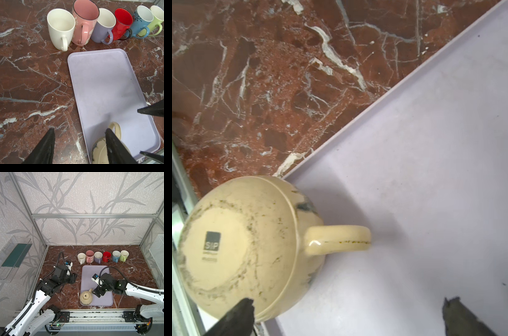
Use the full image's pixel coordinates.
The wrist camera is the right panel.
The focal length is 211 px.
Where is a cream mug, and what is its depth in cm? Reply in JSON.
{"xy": [246, 246], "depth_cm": 12.3}
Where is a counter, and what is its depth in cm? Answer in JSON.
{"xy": [265, 81], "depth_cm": 26.6}
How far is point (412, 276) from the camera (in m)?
0.181
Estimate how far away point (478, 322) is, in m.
0.075
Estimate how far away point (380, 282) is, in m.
0.186
